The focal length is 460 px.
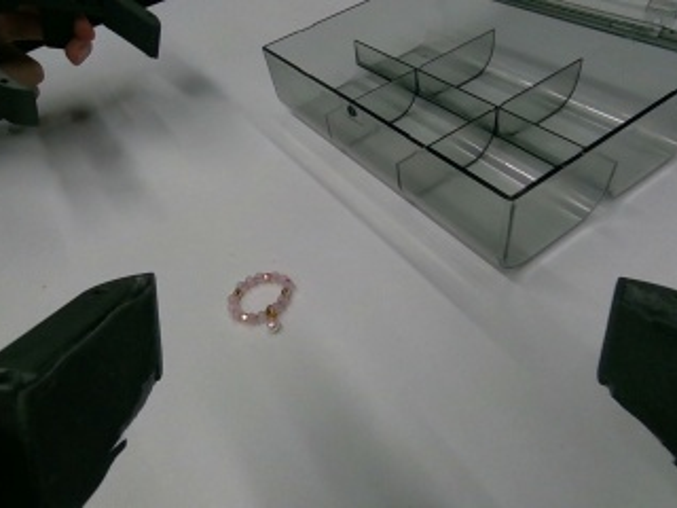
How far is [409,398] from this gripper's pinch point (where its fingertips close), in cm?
6.6

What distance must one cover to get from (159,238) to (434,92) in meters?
0.17

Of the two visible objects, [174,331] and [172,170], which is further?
[172,170]

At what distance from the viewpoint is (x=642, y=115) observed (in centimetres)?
16.7

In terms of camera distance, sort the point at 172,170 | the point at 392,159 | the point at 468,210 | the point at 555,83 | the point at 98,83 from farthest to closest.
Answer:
the point at 98,83 > the point at 172,170 > the point at 555,83 > the point at 392,159 > the point at 468,210

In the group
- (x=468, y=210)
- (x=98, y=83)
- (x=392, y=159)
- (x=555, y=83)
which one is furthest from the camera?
(x=98, y=83)

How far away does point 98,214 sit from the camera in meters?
0.26

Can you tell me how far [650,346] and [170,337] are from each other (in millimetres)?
173

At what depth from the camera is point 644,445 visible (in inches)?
5.40

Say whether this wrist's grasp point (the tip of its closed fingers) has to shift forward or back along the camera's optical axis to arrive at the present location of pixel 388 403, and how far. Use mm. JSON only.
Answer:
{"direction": "forward", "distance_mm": 47}

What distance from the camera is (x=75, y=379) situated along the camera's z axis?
61mm

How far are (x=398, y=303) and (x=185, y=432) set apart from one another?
9.4 cm

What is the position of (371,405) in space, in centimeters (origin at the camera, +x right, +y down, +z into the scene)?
(1.1, 5.3, 16.0)

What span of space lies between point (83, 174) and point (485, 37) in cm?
26.2

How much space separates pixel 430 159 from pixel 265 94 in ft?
0.60

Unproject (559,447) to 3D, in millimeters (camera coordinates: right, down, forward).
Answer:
(67, 59, 141)

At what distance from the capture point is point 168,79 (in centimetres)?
36.4

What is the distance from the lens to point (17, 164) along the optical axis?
316mm

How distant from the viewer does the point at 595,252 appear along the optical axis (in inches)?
7.30

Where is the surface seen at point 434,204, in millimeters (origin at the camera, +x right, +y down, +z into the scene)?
(41, -21, 198)

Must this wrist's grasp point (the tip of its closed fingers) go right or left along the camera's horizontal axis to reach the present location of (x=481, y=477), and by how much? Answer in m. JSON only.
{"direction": "right", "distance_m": 0.036}

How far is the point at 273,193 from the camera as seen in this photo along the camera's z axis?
24.6cm

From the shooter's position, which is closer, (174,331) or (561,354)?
(561,354)

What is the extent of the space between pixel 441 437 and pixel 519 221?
78mm

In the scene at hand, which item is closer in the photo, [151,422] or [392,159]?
[151,422]

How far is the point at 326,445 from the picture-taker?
0.15 meters

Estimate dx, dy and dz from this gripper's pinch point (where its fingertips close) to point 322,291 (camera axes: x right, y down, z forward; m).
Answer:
(-0.014, 0.009, 0.084)
